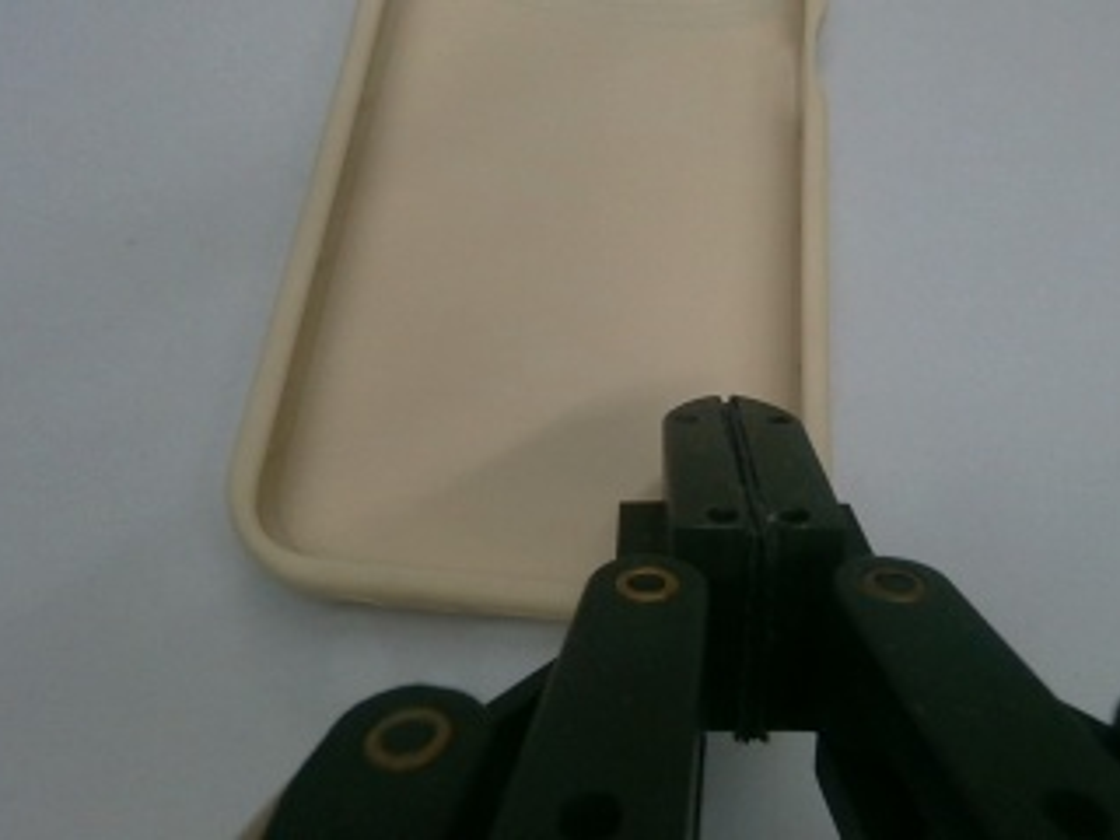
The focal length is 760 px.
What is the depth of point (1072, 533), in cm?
12.1
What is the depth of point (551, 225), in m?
0.12
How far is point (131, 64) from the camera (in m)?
0.13
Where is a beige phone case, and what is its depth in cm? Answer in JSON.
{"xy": [558, 278], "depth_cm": 11.7}
